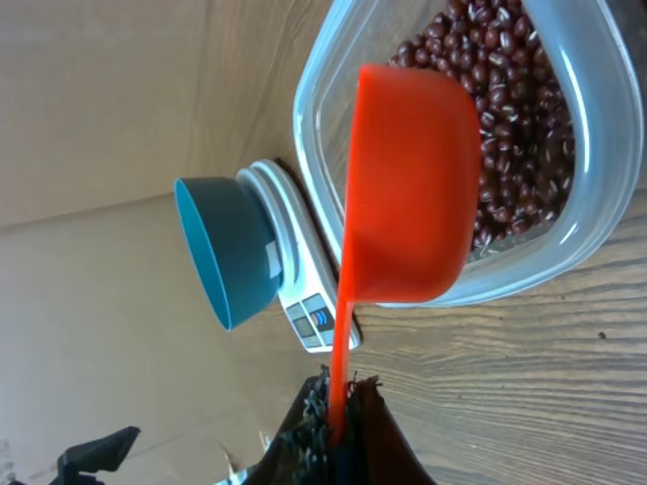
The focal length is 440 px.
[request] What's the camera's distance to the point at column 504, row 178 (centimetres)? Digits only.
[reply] 15.8
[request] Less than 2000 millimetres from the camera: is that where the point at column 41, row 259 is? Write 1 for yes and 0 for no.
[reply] 1
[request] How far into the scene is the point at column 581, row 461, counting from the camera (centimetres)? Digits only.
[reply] 21.4
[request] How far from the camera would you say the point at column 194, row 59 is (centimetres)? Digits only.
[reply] 64.1
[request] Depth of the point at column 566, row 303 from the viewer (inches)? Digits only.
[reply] 7.7
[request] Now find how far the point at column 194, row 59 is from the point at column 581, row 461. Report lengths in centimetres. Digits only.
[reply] 65.1
